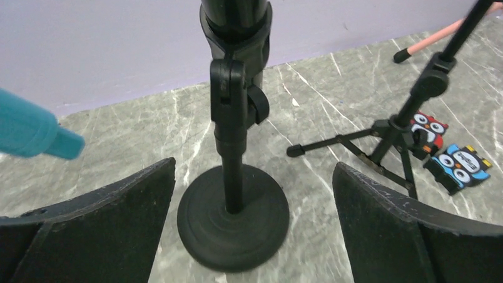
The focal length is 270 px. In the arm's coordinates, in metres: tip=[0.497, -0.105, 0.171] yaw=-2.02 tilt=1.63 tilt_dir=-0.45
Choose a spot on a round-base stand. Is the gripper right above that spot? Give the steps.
Round-base stand: pixel (233, 217)
Going straight down, the gripper lands at: (249, 252)
Error right in the picture: about -0.017 m
Error up in the picture: about 0.031 m
Picture right, in the arm's axes = (cos(yaw), sin(yaw)) = (cos(-2.02), sin(-2.02)) = (-0.434, -0.901)
Picture up, in the arm's axes = (-sin(yaw), cos(yaw)) = (0.901, -0.434)
Move = error right * picture right + error up * picture up = -0.017 * (-0.434, -0.901) + 0.031 * (0.901, -0.434) = (0.035, 0.002) m
Target = tip + move = (0.497, -0.105) + (0.035, 0.002) = (0.532, -0.103) m
Length of the move = sqrt(0.035^2 + 0.002^2) = 0.035 m
Lined up (within 0.02 m)? 0.035 >= 0.02, so no
